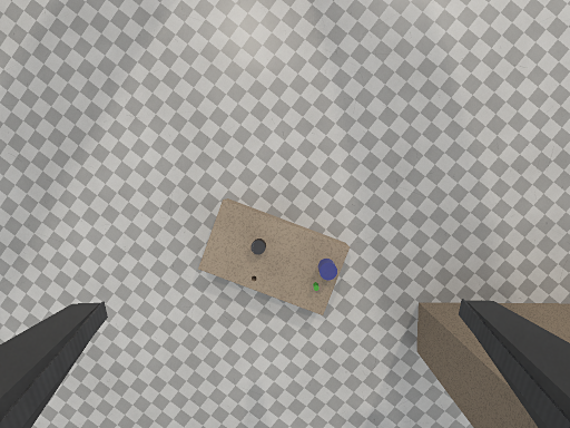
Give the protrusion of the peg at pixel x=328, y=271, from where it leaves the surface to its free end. 15 mm
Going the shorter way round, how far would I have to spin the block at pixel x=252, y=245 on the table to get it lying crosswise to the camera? 21 degrees
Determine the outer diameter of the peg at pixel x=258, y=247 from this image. 11 mm
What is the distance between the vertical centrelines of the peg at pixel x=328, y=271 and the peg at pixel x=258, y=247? 56 mm
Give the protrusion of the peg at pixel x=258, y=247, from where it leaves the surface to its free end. 9 mm
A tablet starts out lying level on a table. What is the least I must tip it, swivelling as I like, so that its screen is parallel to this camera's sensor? 5 degrees
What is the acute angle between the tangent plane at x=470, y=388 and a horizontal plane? 90 degrees
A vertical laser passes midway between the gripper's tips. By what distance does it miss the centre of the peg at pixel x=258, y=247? 27 mm
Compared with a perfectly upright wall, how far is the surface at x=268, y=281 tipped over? 90 degrees
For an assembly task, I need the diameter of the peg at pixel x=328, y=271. 14 mm
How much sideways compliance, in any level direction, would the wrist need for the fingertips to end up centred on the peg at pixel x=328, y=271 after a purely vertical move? 41 mm
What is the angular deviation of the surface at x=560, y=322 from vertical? 0 degrees
